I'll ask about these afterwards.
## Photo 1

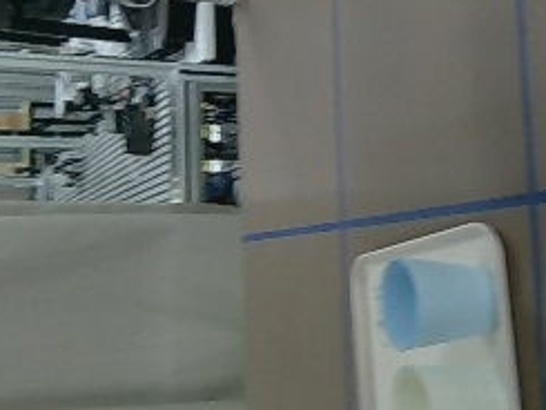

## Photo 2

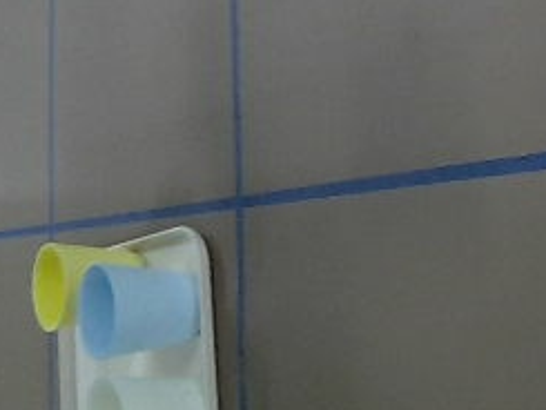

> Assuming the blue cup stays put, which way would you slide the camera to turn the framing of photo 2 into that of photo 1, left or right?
left
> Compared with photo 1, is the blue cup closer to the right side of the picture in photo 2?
no
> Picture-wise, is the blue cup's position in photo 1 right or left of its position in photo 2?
right
